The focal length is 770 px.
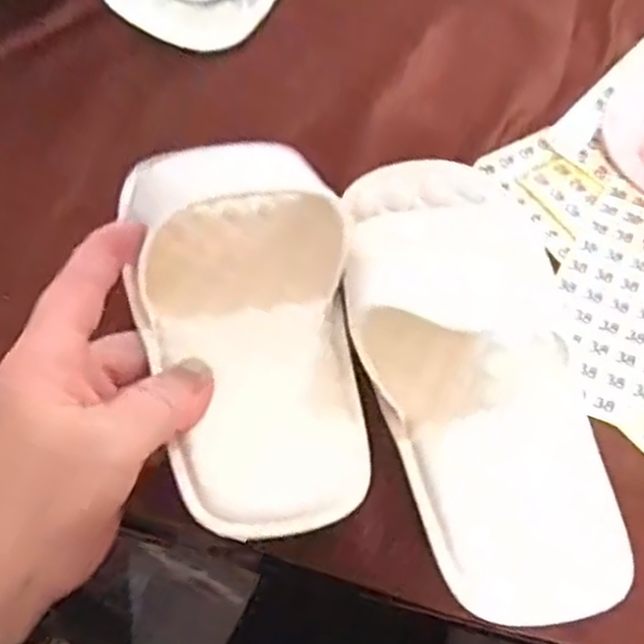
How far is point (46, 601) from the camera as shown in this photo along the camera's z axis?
0.931ft

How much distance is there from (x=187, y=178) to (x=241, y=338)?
92mm

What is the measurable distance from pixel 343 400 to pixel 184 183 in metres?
0.134

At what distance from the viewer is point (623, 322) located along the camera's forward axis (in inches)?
14.31

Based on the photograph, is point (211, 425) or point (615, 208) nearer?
point (211, 425)

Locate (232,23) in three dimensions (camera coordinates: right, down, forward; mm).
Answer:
(-50, -179, 525)

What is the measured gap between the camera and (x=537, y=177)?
1.401ft

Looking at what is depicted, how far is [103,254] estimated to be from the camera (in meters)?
0.320

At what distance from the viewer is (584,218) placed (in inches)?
16.01

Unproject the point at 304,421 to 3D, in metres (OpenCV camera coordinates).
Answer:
(-0.006, 0.041, 0.317)

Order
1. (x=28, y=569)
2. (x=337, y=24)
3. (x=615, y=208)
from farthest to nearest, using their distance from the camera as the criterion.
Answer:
1. (x=337, y=24)
2. (x=615, y=208)
3. (x=28, y=569)

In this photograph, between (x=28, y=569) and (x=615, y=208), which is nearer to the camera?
(x=28, y=569)

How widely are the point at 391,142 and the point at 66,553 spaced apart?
290 millimetres

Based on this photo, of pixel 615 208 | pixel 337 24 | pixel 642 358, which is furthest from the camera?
pixel 337 24

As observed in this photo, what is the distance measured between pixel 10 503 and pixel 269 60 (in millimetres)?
343

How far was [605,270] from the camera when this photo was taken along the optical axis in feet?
1.254

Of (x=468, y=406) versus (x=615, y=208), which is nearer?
(x=468, y=406)

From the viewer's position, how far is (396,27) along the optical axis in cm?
53.5

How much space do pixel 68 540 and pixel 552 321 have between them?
0.230 m

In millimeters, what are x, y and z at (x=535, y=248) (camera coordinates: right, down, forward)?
(107, -36, 383)

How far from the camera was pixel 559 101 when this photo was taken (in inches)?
18.59

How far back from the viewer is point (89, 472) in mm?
267

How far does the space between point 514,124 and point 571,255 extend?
0.111 m
